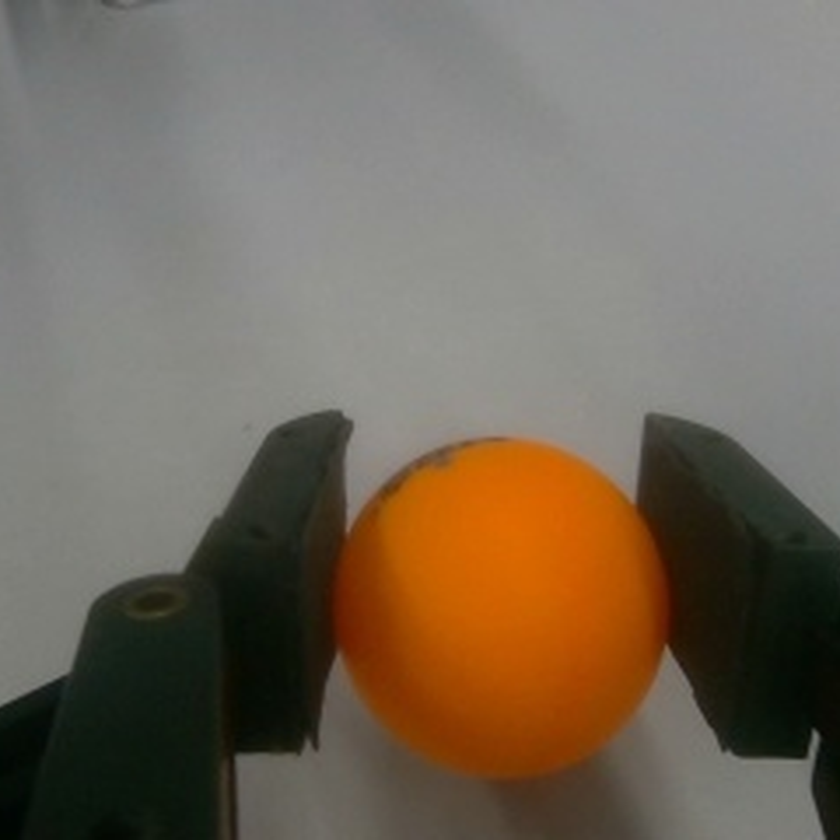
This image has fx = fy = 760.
Input: how wide would u say the ball located at 505,596 is
Output: 33 millimetres.
Input: How far does the camera sit from the ball located at 505,596?
Output: 66 millimetres.
